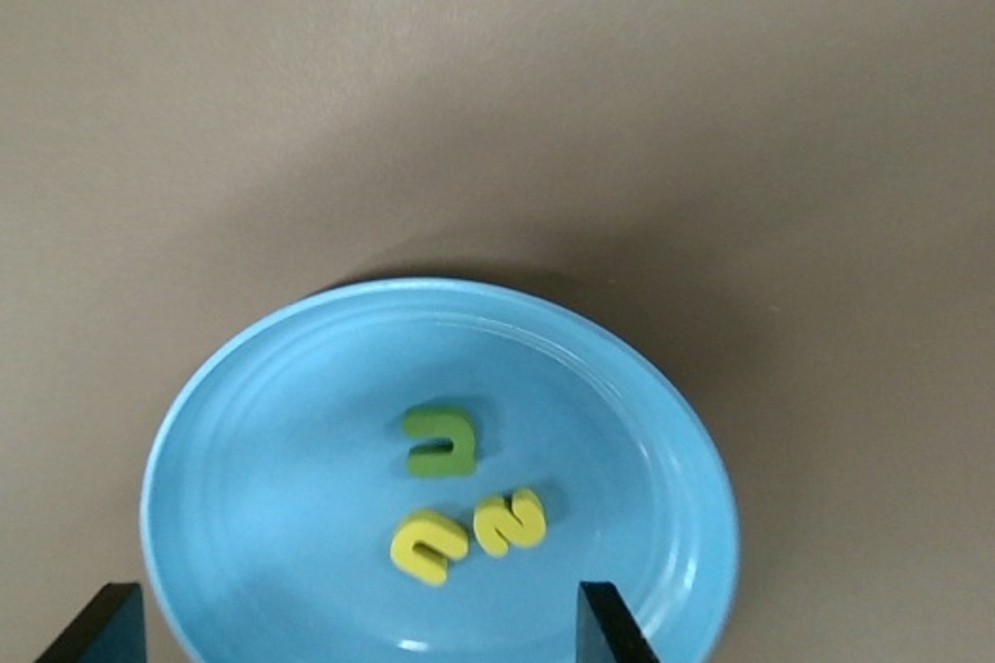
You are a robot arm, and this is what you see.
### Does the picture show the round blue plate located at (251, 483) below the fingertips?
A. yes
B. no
B

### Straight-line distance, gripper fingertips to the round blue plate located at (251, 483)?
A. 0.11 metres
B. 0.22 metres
A

